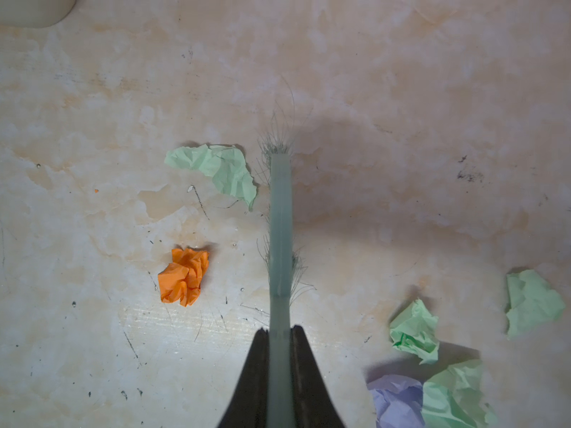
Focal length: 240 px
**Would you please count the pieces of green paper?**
There are four pieces of green paper.

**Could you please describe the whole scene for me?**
A long, pale green-grey tool with bristles points up the middle of the picture, with dark gripper fingers at the bottom edge. Around it, crumpled pieces of green, orange and purple paper lie on a worn, pale surface with dark marks. Part of a pale object shows in the top left corner.

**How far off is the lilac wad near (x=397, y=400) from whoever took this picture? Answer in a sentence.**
Relative to the camera, the lilac wad near (x=397, y=400) sits at a depth of 21.7 centimetres.

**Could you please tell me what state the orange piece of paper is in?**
Crumpled up

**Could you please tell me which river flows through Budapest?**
The Danube

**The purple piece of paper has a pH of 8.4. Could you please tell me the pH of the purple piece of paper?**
The purple piece of paper has a pH of 8.4.

